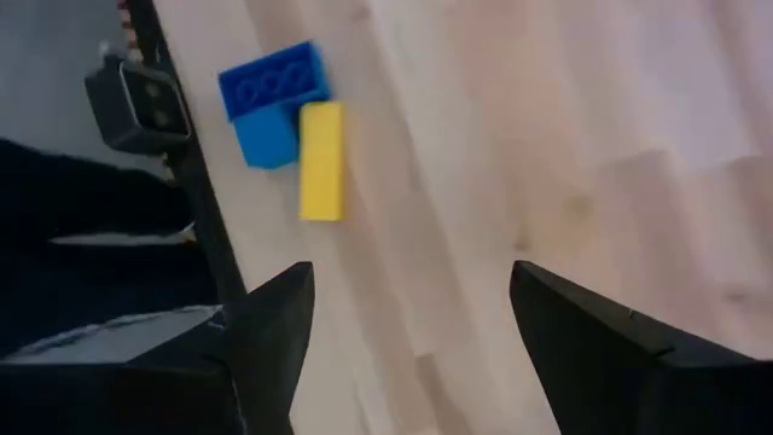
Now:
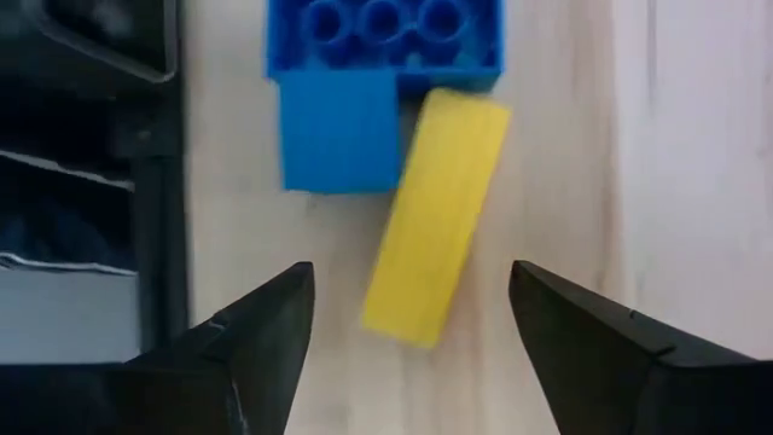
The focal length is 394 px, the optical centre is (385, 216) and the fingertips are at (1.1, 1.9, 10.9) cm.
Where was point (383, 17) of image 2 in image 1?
[271, 81]
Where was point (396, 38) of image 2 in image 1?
[277, 89]
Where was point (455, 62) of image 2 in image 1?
[305, 91]
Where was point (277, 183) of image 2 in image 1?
[245, 165]
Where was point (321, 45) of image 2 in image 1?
[249, 103]
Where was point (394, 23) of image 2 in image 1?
[276, 83]
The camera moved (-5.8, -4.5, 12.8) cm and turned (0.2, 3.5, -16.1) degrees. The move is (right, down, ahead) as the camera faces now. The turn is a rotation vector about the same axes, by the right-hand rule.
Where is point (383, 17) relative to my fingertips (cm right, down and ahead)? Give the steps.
Same point in image 1: (271, 81)
Lens distortion: small
With the camera's turn undone = (271, 81) rotated by (-0.2, -3.5, 16.1) degrees = (288, 50)
Parallax in x = 288 - 383 = -95 px
Pixels from centre = 288 - 385 = -97 px
Depth = (focal length × move right - pixels from centre × move ahead) / parallax = (394 × (-5.8) - (-97) × 12.8) / (-95) = (-2285.2 - (-1241.6)) / (-95) = -1043.6 / (-95) = 11.0 cm
Right of the camera = (x - centre x) × depth / focal length = (383 - 385) × 11.0 / 394 = -0.1 cm
Down from the camera = (y - centre y) × depth / focal length = (17 - 216) × 11.0 / 394 = -5.6 cm
Offset = (right, down, depth) - fingertips = (-0.1, -5.6, 11.0) - (1.1, 1.9, 10.9) = (-1.2, -7.5, 0.1) cm
Would the fingertips close on that exact spot? no
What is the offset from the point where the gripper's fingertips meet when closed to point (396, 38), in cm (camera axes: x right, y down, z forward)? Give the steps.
Same point in image 1: (277, 89)
Lens distortion: small
With the camera's turn undone = (277, 89) rotated by (-0.2, -3.5, 16.1) degrees = (291, 60)
Parallax in x = 291 - 396 = -105 px
Pixels from centre = 291 - 385 = -94 px
Depth = (focal length × move right - pixels from centre × move ahead) / parallax = (394 × (-5.8) - (-94) × 12.8) / (-105) = (-2285.2 - (-1203.2)) / (-105) = -1082 / (-105) = 10.3 cm
Right of the camera = (x - centre x) × depth / focal length = (396 - 385) × 10.3 / 394 = 0.3 cm
Down from the camera = (y - centre y) × depth / focal length = (38 - 216) × 10.3 / 394 = -4.7 cm
Offset = (right, down, depth) - fingertips = (0.3, -4.7, 10.3) - (1.1, 1.9, 10.9) = (-0.8, -6.6, -0.6) cm
Would the fingertips close on that exact spot? no
